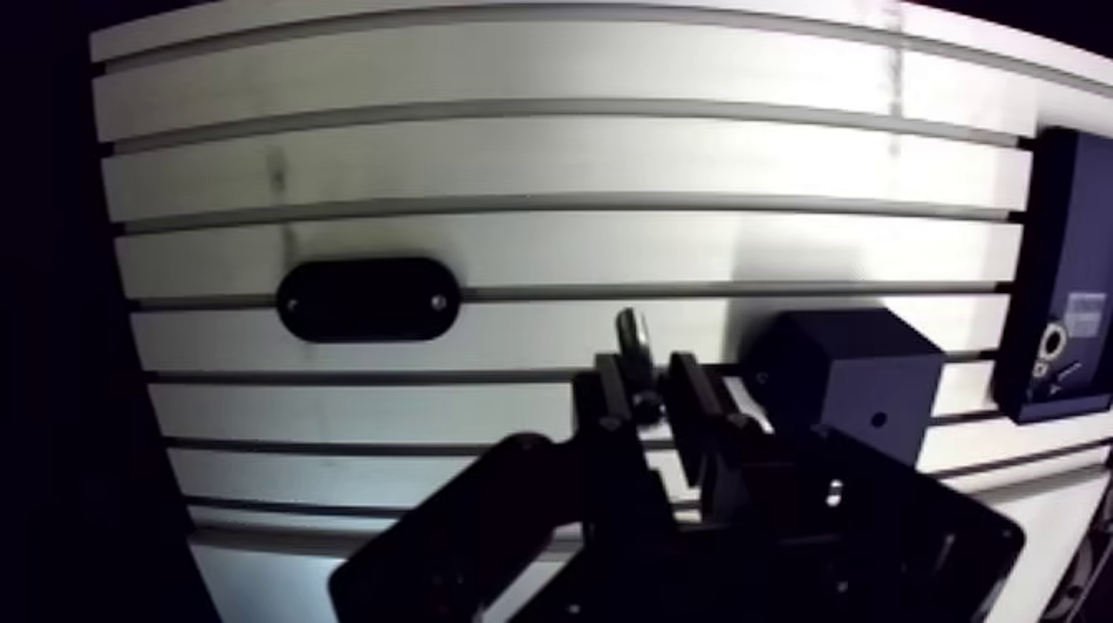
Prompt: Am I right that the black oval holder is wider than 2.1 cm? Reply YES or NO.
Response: YES

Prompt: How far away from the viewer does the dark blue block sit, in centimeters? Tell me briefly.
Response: 29.1 cm, roughly.

